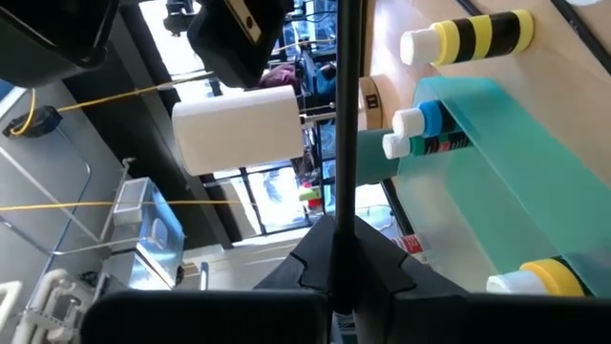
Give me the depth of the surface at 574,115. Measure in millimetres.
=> 221 millimetres
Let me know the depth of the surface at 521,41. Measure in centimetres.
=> 24.4 centimetres
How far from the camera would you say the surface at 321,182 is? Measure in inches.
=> 104.7 inches
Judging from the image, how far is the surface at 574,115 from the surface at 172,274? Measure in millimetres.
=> 3970 millimetres
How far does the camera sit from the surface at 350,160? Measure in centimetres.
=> 8.4 centimetres
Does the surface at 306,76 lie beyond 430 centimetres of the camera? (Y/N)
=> N
